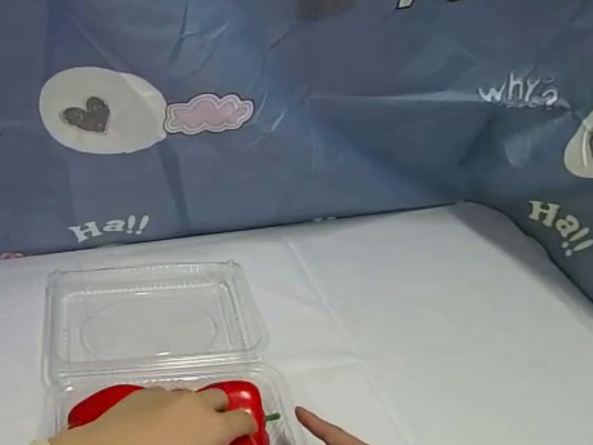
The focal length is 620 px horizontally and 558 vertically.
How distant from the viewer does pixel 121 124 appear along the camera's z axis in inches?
22.82

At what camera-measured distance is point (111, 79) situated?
1.764ft

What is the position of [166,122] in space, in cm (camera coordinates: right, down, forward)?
(-12.4, -10.8, 59.2)

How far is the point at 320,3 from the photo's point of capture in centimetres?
58.6

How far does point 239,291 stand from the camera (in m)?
0.720

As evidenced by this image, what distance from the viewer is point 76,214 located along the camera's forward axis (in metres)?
0.683

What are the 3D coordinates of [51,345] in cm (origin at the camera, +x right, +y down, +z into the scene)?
(-25.8, 14.7, 62.0)

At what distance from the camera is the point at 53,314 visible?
2.138ft

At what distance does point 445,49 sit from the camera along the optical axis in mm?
697

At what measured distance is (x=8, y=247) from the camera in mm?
696

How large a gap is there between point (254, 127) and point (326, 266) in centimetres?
24.2

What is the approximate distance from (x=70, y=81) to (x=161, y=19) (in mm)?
106

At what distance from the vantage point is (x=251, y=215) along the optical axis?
79.6cm

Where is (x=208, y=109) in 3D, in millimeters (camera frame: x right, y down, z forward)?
(-84, -121, 595)
